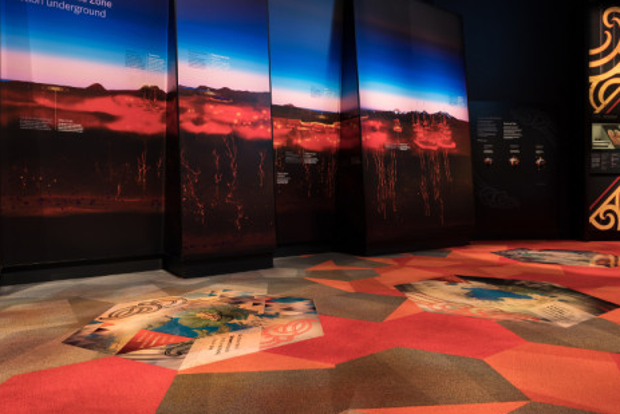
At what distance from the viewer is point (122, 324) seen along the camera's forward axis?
2.46 meters

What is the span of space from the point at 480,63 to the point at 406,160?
8.09ft

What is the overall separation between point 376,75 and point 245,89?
1777 mm

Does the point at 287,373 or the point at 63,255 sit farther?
the point at 63,255

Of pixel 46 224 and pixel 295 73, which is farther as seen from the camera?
pixel 295 73

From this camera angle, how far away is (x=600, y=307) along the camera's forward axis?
2.64m

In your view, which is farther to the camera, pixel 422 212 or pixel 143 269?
pixel 422 212

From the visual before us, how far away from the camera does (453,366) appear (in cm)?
181

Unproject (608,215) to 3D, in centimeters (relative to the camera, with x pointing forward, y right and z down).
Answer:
(600, 449, 12)

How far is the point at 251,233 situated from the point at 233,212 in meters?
0.27

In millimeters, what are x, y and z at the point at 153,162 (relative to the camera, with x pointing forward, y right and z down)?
(4014, -1466, -421)

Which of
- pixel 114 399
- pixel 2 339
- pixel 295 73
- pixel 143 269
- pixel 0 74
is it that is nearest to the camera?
pixel 114 399

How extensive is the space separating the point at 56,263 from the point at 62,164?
32.9 inches

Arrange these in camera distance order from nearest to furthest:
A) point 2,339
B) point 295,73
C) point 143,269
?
point 2,339
point 143,269
point 295,73

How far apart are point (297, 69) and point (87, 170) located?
252 cm

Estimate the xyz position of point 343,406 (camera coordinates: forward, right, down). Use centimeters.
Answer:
(150, 12, 71)

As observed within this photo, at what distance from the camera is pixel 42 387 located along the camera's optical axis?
1696 millimetres

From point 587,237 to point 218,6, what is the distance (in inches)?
232

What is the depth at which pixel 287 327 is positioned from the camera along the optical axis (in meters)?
2.37

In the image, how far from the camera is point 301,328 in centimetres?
234

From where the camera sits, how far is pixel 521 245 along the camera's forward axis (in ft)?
18.5

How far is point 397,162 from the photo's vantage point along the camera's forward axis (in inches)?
200

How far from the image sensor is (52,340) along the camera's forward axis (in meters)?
2.22
